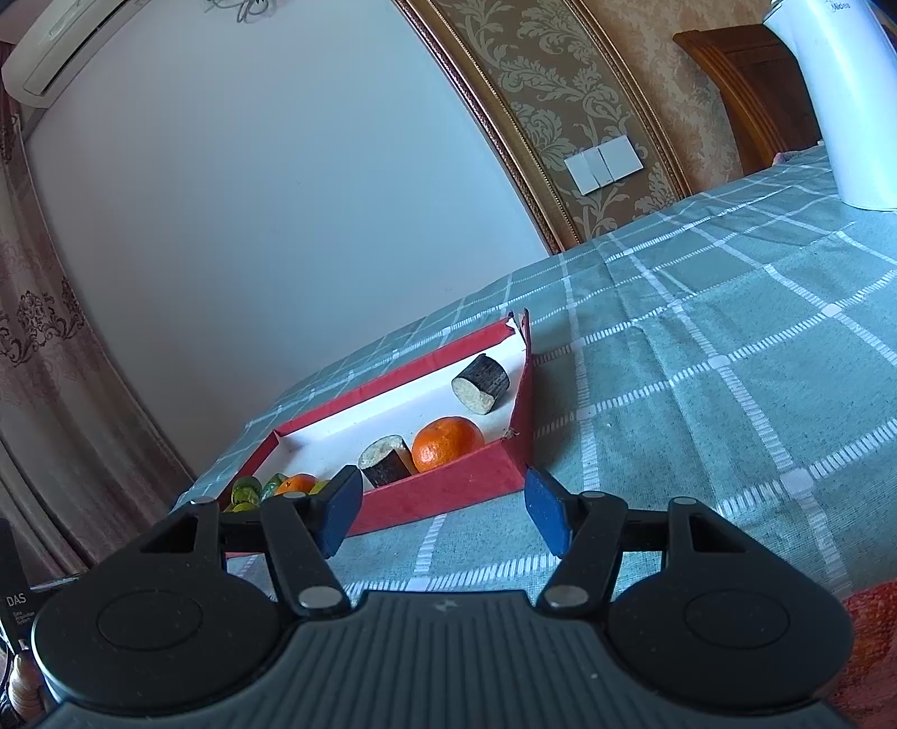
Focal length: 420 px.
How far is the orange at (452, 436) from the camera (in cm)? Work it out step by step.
Real size: about 4.4 cm
Opposite edges: (412, 455), (476, 425)
Size in the image = sqrt((476 - 412)^2 + (455 - 425)^2) = 71 px
Depth = focal length * real size / size in the image = 420 * 4.4 / 71 = 26.0 cm
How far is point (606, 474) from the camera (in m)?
0.190
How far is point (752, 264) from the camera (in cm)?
28.2
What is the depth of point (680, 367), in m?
0.230
